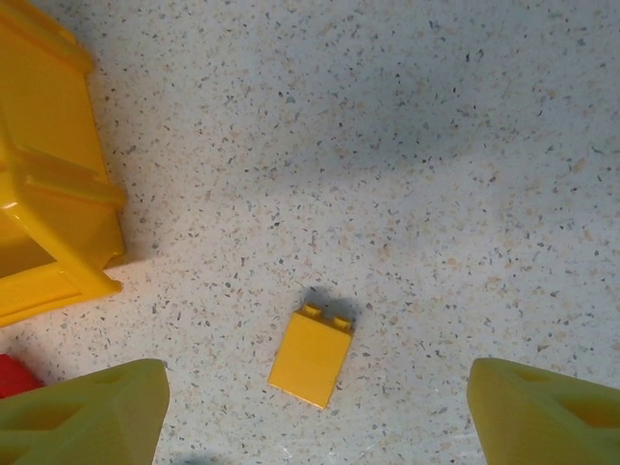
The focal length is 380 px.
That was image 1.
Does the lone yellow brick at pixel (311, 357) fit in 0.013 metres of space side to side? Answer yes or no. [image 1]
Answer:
no
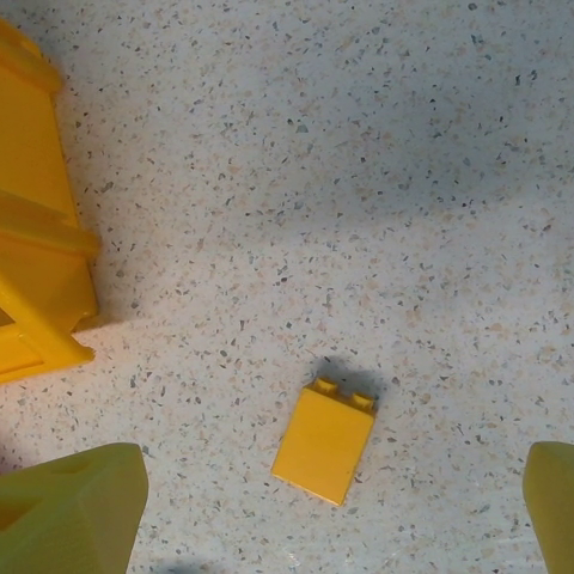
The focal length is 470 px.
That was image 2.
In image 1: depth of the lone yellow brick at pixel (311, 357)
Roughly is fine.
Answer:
around 0.18 metres
